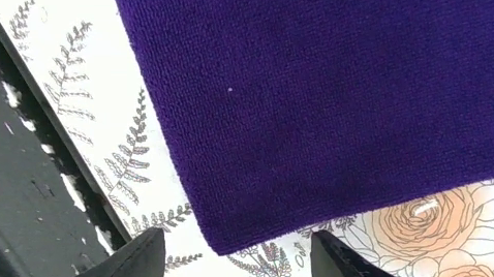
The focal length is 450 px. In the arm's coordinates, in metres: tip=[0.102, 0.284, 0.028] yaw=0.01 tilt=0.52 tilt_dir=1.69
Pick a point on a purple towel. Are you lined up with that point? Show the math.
Purple towel: at (381, 67)
Going straight down, the gripper lands at: (238, 219)
Gap right in the image ≈ 0.046 m
Gap up in the image ≈ 0.054 m
Image right, in the arm's axes = (cos(yaw), sin(yaw)) = (cos(0.01), sin(0.01)) = (1.000, 0.010)
Image up, in the arm's axes = (-sin(yaw), cos(yaw)) = (-0.010, 1.000)
Move = gap right · image right + gap up · image up = 0.046 · (1.000, 0.010) + 0.054 · (-0.010, 1.000) = (0.045, 0.054) m
Target = tip + move = (0.102, 0.284) + (0.045, 0.054) = (0.147, 0.338) m
Length of the move = √(0.045² + 0.054²) = 0.070 m
Lined up (within 0.02 m)? 0.070 ≥ 0.02, so no
